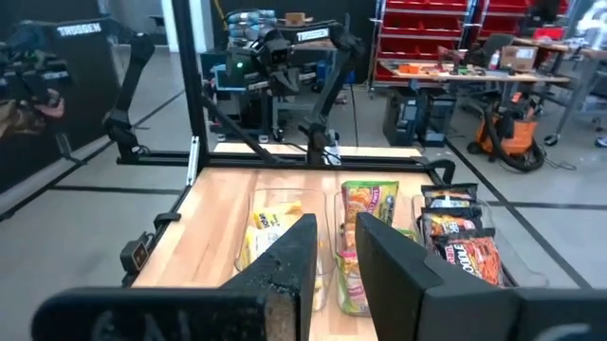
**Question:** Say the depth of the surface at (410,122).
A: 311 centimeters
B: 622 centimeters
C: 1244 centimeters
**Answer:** A

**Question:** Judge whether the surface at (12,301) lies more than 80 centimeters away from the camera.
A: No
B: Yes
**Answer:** B

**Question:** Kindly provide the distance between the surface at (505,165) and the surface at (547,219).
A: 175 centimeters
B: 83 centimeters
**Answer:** B

